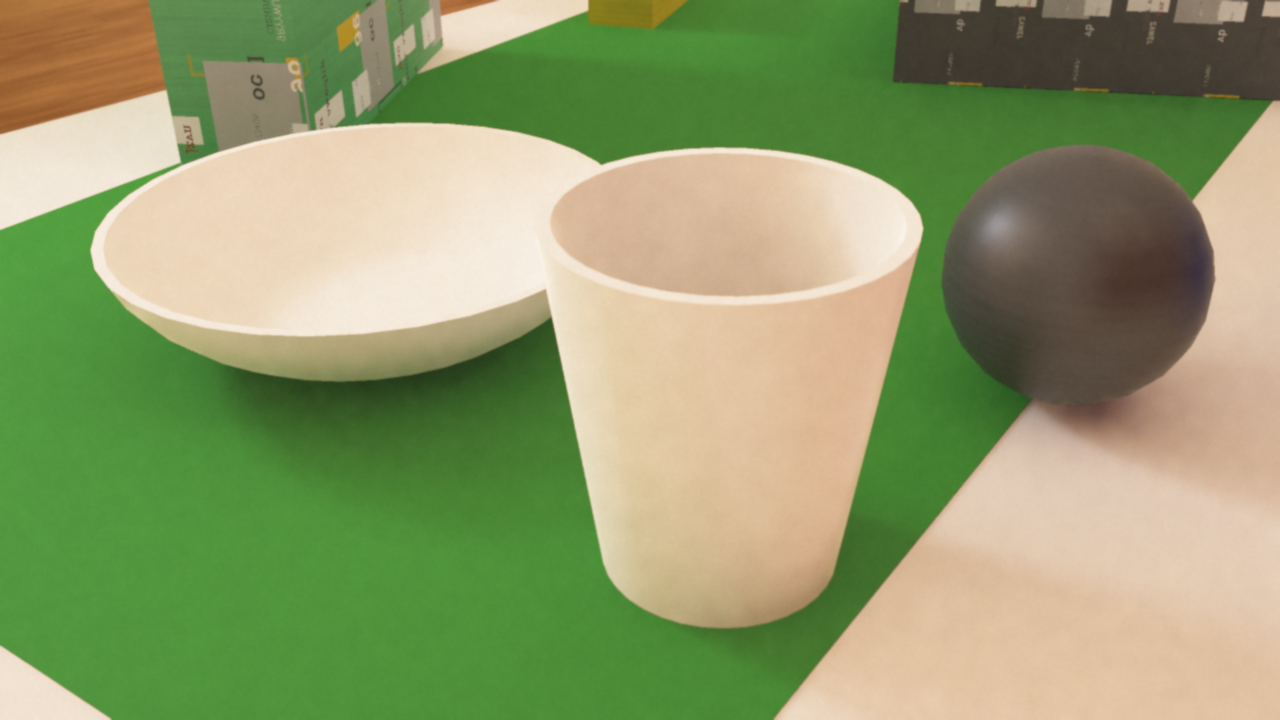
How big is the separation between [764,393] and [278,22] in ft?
0.981

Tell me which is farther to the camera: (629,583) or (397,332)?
(397,332)

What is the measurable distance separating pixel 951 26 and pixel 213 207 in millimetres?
326

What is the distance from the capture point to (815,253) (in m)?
0.281

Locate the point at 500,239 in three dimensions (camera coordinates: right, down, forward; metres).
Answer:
(-0.045, -0.039, 0.419)

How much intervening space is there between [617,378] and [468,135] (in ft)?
0.715

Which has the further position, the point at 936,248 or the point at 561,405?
the point at 936,248

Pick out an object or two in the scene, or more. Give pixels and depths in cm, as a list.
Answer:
- cup (724,383): 23.0 cm
- ball (1078,275): 30.3 cm

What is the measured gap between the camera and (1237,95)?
0.556 meters

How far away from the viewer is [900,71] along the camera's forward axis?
578 mm

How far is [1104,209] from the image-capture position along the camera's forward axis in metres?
0.305

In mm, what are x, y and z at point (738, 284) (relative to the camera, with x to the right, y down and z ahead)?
(22, -17, 292)

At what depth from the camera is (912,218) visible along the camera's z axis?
0.250 m

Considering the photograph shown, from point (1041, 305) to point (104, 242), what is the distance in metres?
0.249

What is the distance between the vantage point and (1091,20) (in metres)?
0.552

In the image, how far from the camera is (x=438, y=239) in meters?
0.425

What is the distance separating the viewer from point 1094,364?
31.1 cm

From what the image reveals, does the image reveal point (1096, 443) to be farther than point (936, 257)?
No
